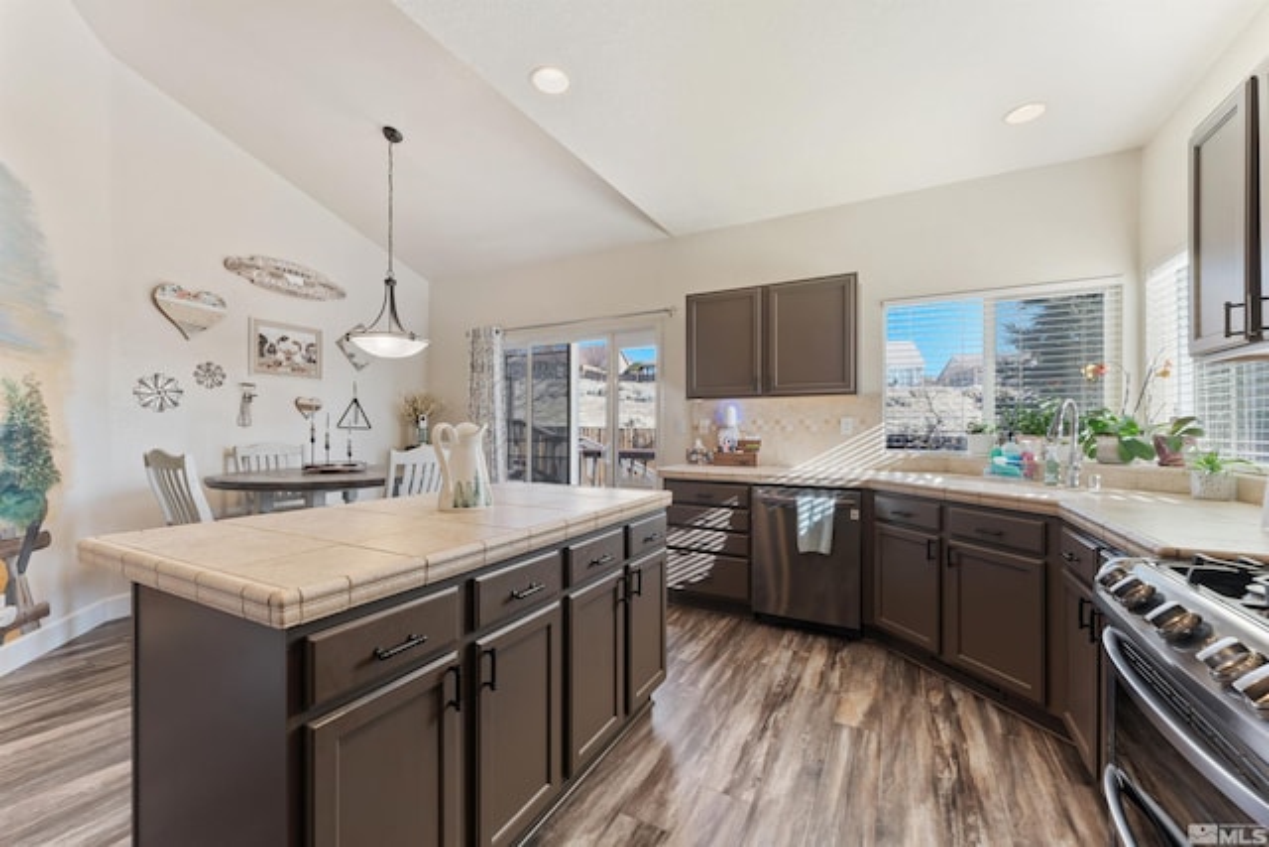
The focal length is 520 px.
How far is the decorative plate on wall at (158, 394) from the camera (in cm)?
347.3
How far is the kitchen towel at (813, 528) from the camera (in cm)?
294.5
